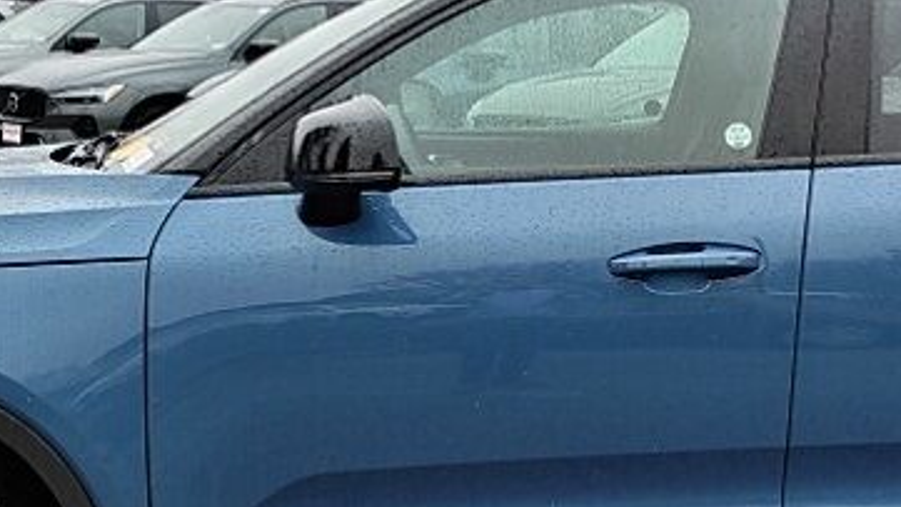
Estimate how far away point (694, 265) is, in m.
2.990
